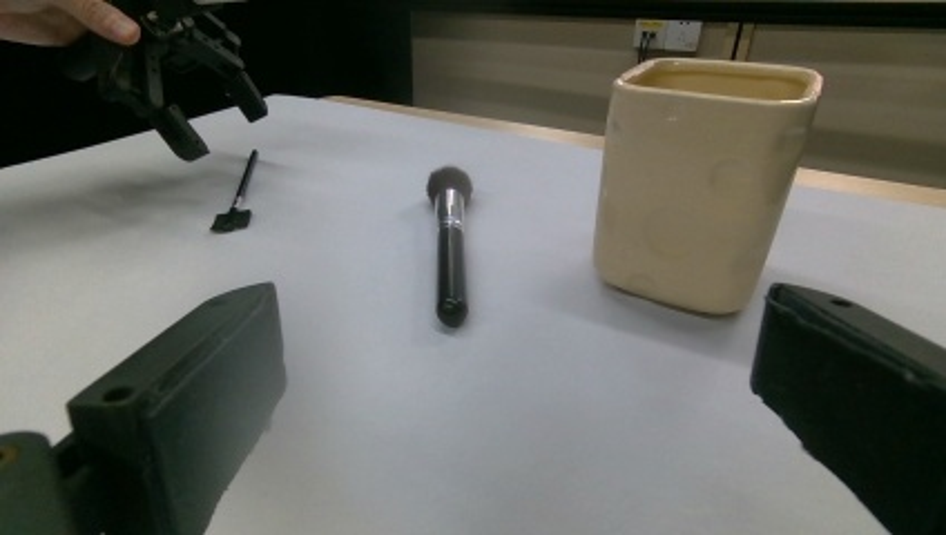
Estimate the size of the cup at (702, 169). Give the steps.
True size ≈ 13.1 cm
Opposite edges: (680, 306), (721, 60)
Size in pixels = √((721 - 680)² + (306 - 60)²) = 249 px
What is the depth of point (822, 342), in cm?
7.4
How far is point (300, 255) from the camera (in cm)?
31.2
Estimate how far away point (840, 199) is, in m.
0.355
